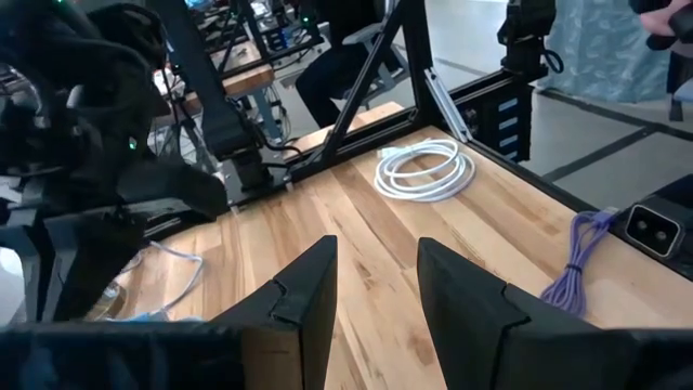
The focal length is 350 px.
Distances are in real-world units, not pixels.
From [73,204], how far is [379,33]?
1.835 feet

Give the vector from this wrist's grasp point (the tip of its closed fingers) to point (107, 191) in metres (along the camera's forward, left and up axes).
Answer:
(0.120, 0.169, 0.024)

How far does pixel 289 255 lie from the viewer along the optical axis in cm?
53.0

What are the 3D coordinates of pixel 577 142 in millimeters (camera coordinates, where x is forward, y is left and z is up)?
(2044, -1343, 328)

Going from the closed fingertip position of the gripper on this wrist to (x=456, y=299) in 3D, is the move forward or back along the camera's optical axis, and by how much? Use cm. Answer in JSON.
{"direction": "back", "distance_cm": 3.2}

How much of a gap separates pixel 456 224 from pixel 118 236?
0.40 meters

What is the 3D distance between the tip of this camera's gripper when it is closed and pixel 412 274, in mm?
344

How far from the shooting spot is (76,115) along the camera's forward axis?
22.6 cm

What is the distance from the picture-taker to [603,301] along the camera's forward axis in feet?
1.13

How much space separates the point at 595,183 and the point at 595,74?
1157 millimetres

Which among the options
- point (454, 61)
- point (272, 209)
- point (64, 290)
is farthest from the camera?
point (454, 61)

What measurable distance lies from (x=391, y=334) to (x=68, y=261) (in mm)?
295

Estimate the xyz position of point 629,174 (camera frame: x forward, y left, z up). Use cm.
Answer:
(171.4, -138.6, 11.5)

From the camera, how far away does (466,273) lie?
8.0 centimetres

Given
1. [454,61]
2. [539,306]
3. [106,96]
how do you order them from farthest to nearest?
[454,61], [106,96], [539,306]

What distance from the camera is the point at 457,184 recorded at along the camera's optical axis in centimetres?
55.2

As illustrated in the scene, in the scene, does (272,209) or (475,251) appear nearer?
(475,251)

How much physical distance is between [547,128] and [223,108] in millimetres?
2274

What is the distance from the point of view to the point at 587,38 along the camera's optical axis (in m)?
2.37

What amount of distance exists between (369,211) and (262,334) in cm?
52.4

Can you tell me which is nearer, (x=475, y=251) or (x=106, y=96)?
(x=106, y=96)

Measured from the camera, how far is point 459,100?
0.76m

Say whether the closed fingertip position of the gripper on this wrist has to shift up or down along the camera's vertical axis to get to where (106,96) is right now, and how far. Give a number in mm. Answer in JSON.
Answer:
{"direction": "up", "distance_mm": 91}

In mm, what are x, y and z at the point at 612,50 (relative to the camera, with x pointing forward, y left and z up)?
(2222, -1686, 947)

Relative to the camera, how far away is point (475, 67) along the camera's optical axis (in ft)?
9.81

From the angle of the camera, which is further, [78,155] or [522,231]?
[522,231]

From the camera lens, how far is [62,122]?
8.51 inches
